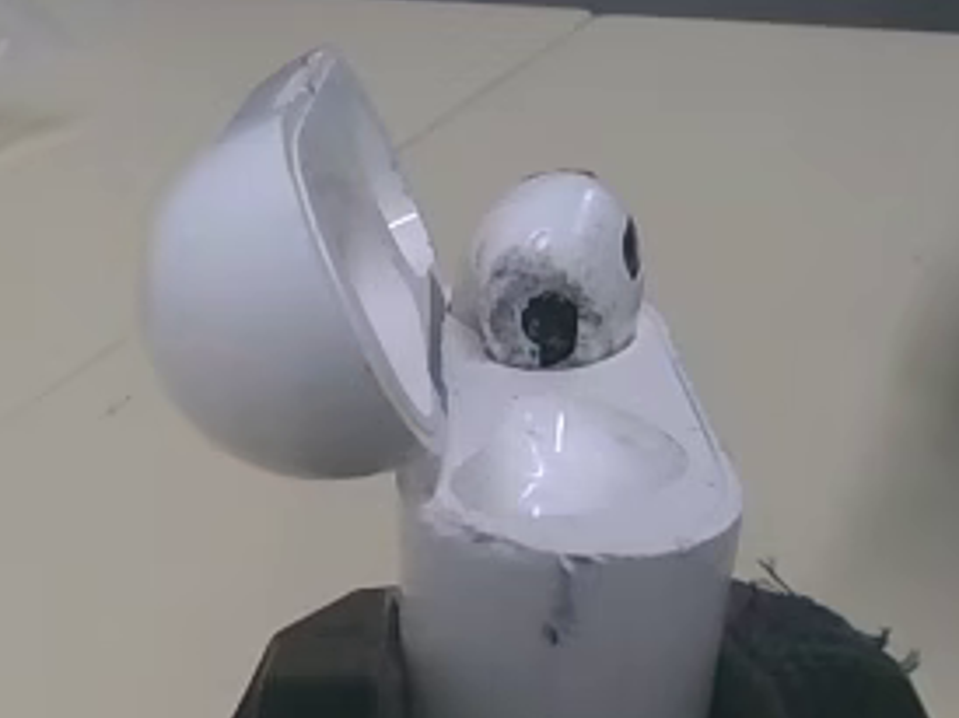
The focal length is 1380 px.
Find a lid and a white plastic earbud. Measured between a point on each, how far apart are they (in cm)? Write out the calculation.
Lid: at (288, 299), depth ≈ 7.4 cm
White plastic earbud: at (554, 278), depth ≈ 8.2 cm
Difference in the image plane ≈ 1.5 cm
Depth difference = 8.2 − 7.4 = 0.8 cm
Distance = √(difference in the image plane² + depth difference²) = √(1.5² + 0.8²) = 1.7 cm
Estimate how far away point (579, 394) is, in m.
0.081
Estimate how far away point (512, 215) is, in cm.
8.4
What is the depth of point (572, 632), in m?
0.075
